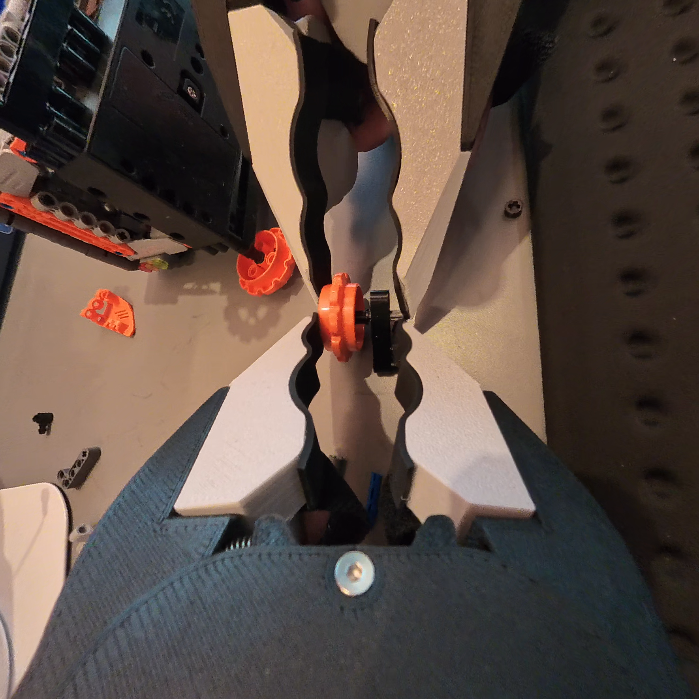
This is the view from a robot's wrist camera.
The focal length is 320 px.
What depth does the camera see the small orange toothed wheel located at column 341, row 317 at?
Close to 0.131m.
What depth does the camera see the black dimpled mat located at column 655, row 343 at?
Close to 0.102m.
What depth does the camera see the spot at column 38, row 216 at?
Close to 0.163m.
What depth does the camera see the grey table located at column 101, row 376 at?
Close to 0.229m.
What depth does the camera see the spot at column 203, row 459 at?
Close to 0.072m.
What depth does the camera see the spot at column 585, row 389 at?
Close to 0.109m.
